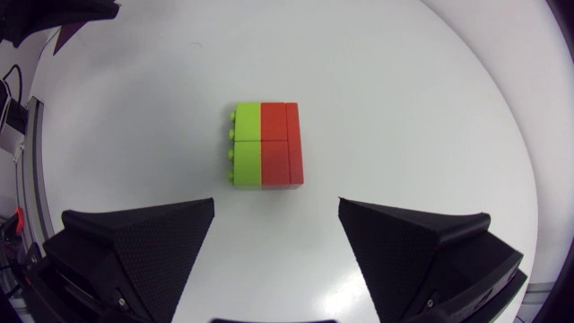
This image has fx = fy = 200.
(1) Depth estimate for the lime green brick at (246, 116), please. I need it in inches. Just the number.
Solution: 5.9
